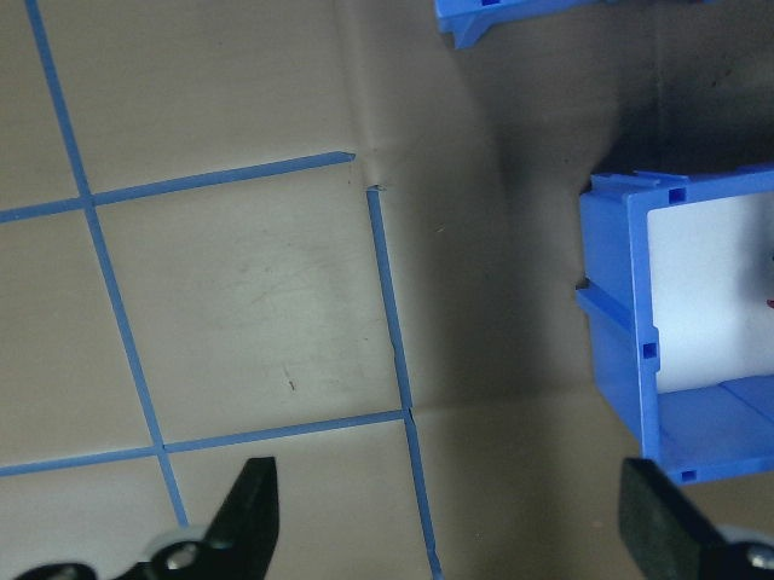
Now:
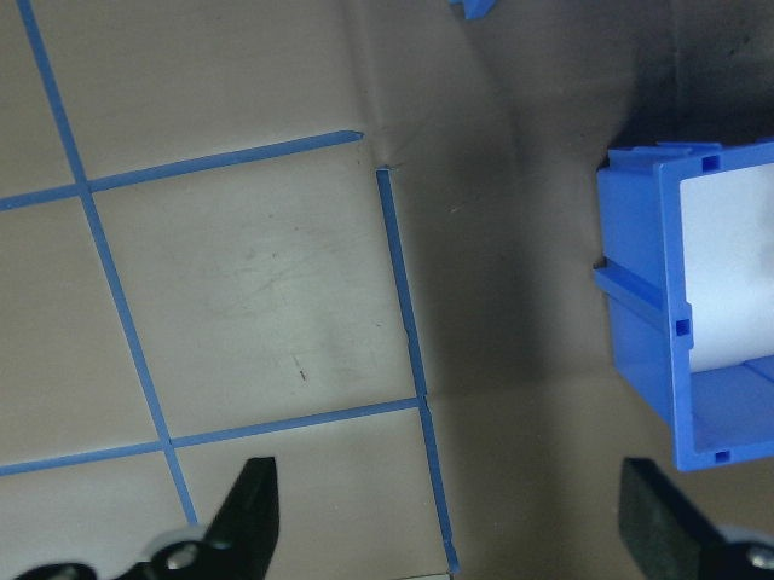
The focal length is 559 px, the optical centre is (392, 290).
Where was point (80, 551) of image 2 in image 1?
[77, 552]
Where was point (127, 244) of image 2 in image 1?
[127, 256]
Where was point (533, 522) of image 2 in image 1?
[516, 535]
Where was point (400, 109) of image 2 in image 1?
[391, 132]
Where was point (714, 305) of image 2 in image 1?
[693, 327]
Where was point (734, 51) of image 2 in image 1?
[714, 83]
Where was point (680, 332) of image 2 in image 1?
[647, 355]
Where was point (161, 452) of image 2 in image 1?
[154, 457]
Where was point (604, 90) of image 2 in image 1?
[587, 117]
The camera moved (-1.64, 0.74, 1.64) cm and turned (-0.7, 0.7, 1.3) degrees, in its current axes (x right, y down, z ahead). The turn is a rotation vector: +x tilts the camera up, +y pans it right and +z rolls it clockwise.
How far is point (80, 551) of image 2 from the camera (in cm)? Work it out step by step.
Match in image 1: (77, 552)
Lens distortion: small
Corrected for the turn = (77, 552) rotated by (0.7, -0.7, -1.3) degrees = (76, 553)
Parallax in x = 76 − 80 = -4 px, too small to triangulate
Depth by eye ≈ 54.9 cm
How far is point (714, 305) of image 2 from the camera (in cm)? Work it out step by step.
Match in image 1: (693, 327)
Lens distortion: small
Corrected for the turn = (693, 327) rotated by (0.7, -0.7, -1.3) degrees = (685, 313)
Parallax in x = 685 − 714 = -29 px
Pixels from centre = 685 − 392 = 293 px
Depth = (focal length × move right − pixels from centre × move ahead) / parallax = (559 × (-1.64) − 293 × 1.64) / (-29) = (-916.76 − 480.52) / (-29) = -1397.28 / (-29) = 48.2 cm
